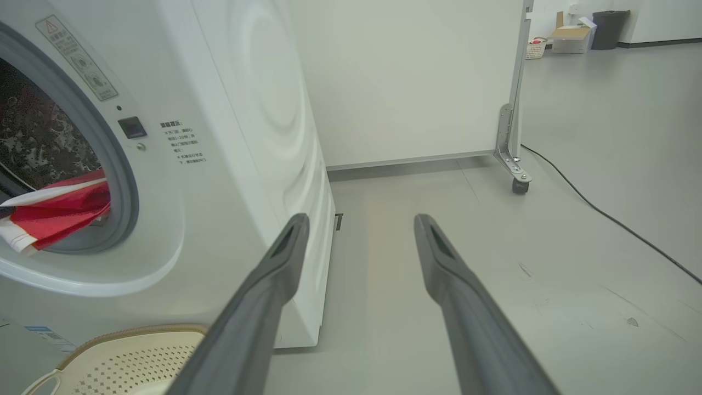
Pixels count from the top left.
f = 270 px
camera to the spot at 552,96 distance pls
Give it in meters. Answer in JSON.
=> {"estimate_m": 1.335}
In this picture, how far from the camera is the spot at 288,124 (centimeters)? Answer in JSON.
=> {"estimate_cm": 44.3}
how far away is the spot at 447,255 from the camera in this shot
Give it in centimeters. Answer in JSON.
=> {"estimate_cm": 9.0}
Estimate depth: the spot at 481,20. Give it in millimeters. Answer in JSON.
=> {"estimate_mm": 631}
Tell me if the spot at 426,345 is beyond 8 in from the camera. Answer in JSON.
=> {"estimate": true}
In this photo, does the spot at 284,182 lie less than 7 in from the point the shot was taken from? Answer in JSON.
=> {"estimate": false}
